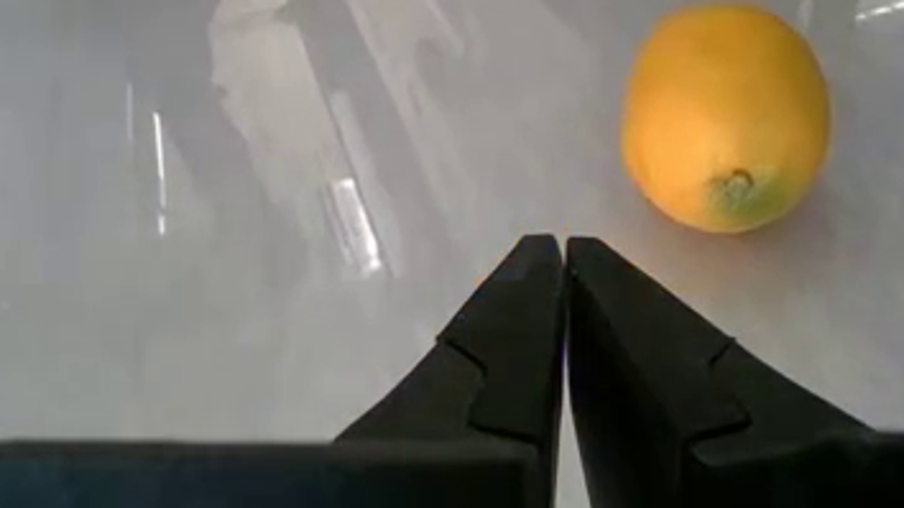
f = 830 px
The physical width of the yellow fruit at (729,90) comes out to 5 centimeters.
